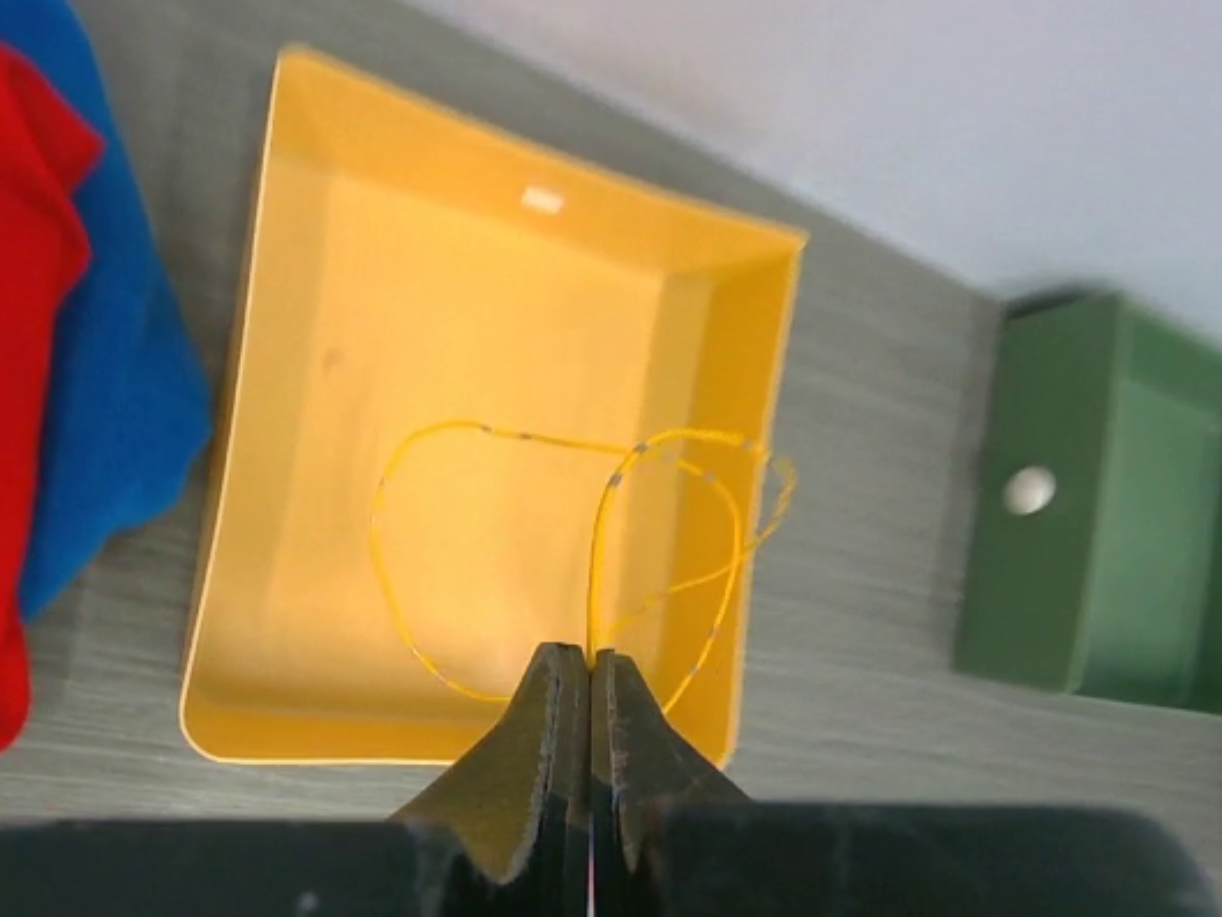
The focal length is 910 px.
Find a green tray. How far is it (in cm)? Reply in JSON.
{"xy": [1151, 470], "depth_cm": 51.2}
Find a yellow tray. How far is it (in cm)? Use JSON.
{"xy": [449, 271], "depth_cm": 33.2}
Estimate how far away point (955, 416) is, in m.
0.45
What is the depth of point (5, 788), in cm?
27.7
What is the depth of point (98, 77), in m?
0.26
